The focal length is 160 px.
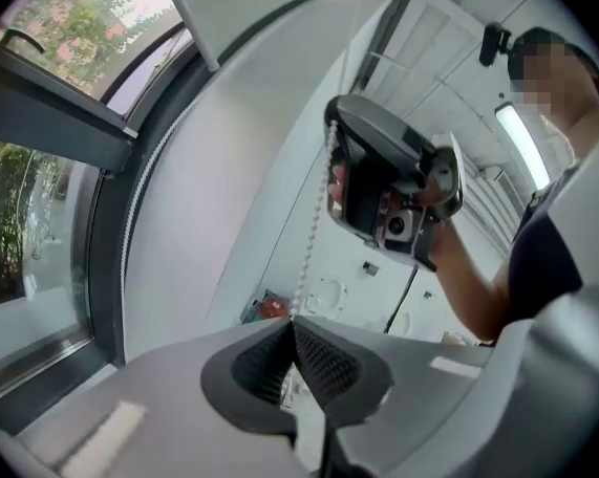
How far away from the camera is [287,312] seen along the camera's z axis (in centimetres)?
129.8

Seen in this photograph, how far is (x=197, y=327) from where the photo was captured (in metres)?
0.259

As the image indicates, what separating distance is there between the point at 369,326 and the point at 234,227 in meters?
2.223

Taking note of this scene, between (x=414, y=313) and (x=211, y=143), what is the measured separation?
2773 millimetres

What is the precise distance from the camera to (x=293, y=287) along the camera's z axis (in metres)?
1.732

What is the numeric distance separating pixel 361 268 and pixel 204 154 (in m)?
1.891

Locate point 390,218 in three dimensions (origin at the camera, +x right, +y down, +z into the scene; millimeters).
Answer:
(88, -20, 142)

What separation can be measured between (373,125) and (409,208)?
0.085 m

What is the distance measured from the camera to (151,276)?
25.6cm

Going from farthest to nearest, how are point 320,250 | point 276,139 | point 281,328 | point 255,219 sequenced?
1. point 320,250
2. point 255,219
3. point 276,139
4. point 281,328

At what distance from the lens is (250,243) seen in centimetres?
34.5

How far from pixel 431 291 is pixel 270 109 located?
2.790m

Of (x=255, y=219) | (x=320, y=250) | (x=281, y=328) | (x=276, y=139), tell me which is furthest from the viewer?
(x=320, y=250)

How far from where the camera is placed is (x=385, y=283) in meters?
1.847

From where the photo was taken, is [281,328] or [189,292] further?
[189,292]

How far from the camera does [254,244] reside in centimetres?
40.3

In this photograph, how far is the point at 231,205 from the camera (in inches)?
9.41

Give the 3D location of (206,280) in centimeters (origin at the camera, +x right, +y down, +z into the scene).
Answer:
(-16.4, 7.4, 24.9)

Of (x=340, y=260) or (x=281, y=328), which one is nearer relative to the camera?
(x=281, y=328)

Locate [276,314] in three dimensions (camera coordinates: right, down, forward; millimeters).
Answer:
(-188, 636, 1234)

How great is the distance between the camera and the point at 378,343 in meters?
0.067

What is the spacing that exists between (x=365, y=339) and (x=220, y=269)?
0.241 m

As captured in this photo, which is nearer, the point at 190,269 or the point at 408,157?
the point at 408,157
